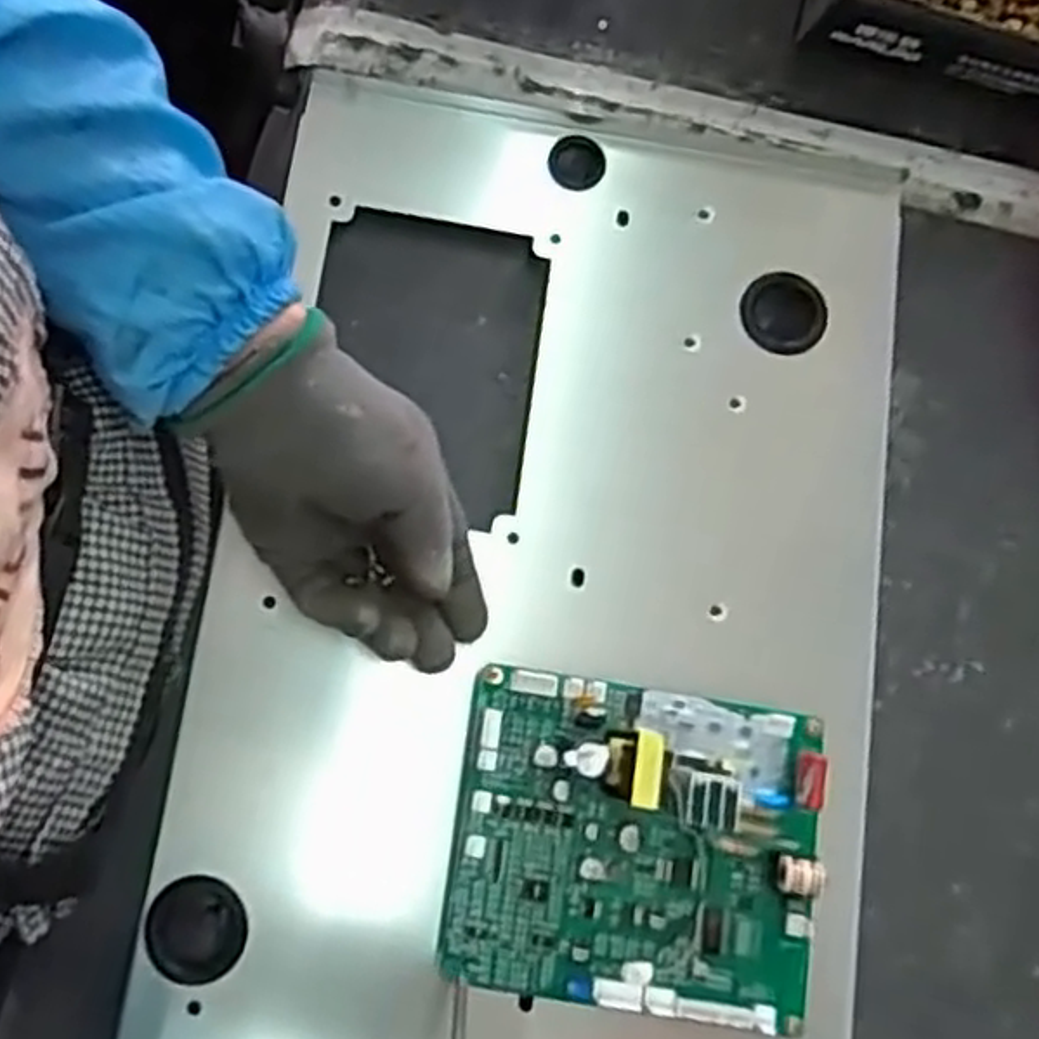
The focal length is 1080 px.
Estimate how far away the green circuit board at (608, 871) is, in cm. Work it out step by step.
Edge pixels: (453, 825), (822, 879)
Real span ≈ 15.1 cm
Span in the image = √((822 − 453)² + (879 − 825)²) = 373 px
Depth = focal length × real span / span in the image = 1080 × 15.1 / 373 = 43.7 cm
